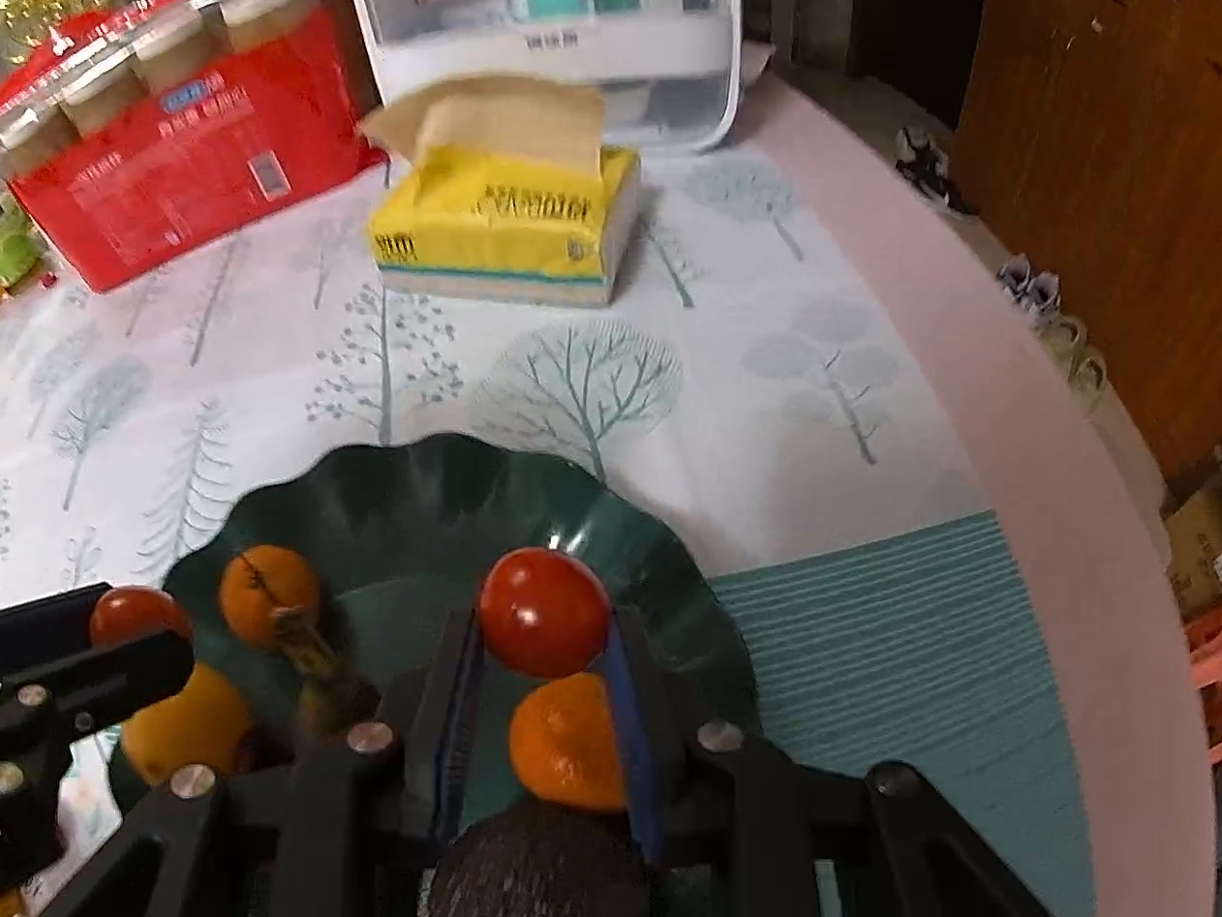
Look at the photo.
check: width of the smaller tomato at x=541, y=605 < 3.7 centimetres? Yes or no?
Yes.

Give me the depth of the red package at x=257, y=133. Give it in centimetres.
35 centimetres.

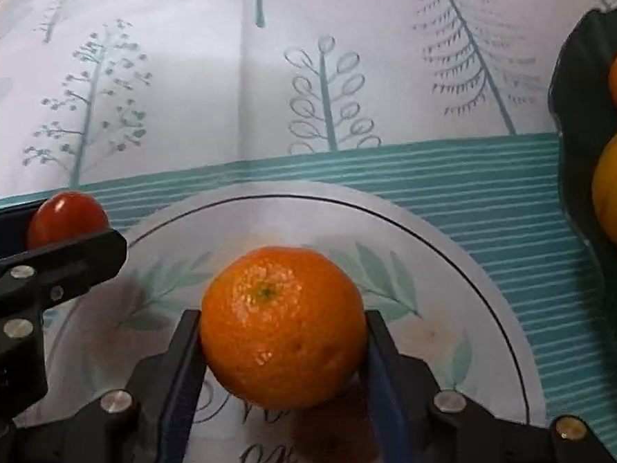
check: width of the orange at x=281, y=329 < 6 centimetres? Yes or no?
Yes.

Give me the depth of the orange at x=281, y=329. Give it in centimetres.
9 centimetres.

